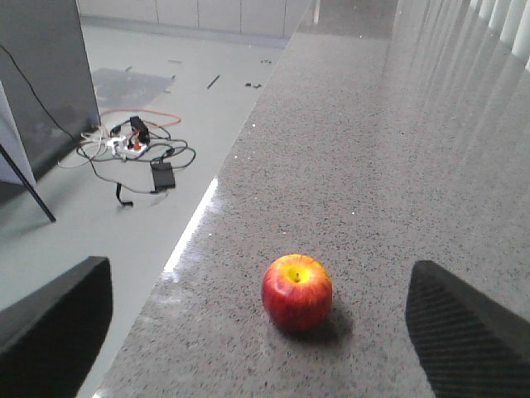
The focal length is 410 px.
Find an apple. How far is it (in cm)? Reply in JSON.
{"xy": [296, 289], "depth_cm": 38.8}
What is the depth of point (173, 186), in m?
2.020
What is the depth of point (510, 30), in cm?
128.7
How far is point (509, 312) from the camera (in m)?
0.090
